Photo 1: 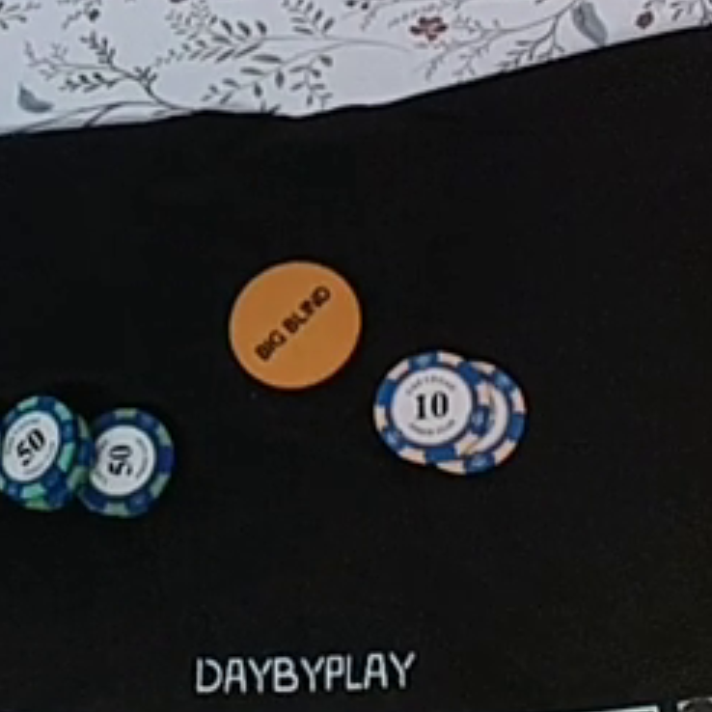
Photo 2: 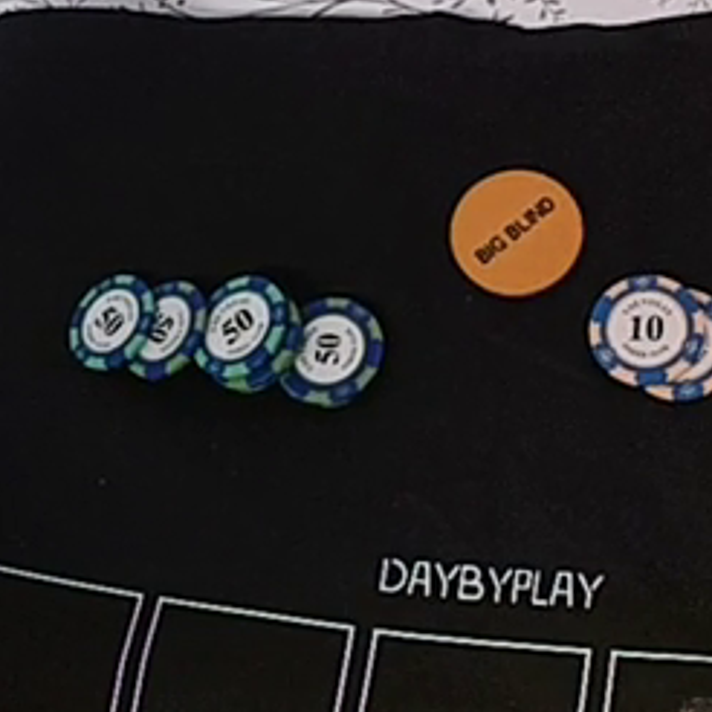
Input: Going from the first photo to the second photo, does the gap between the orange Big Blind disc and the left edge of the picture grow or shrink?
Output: grow
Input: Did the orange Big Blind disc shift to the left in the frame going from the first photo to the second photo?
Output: no
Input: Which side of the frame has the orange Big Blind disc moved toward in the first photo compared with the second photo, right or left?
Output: left
